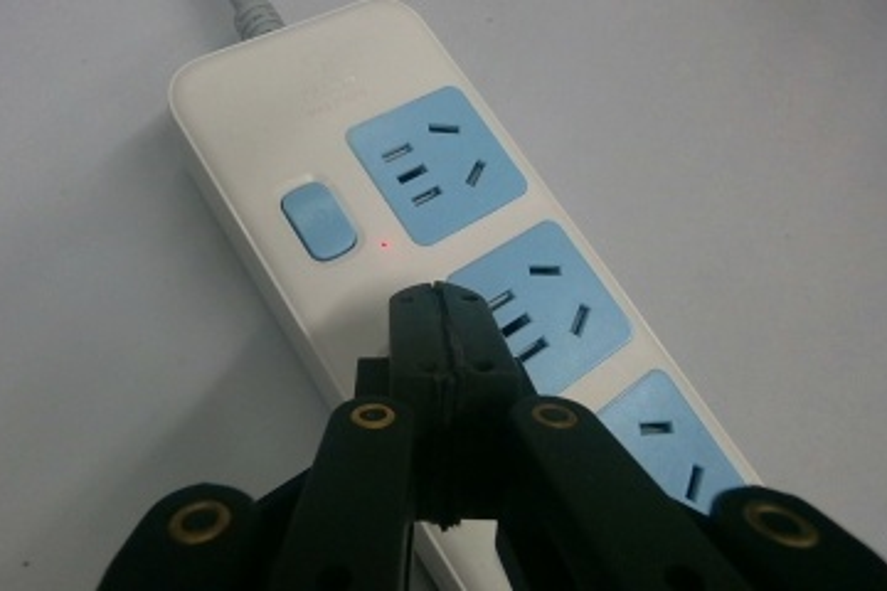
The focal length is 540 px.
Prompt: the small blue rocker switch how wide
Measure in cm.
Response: 1.2 centimeters

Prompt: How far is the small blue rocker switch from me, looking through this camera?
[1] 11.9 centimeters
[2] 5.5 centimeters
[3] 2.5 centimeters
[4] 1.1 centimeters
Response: 1

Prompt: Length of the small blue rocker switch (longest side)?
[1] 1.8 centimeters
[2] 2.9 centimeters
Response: 1

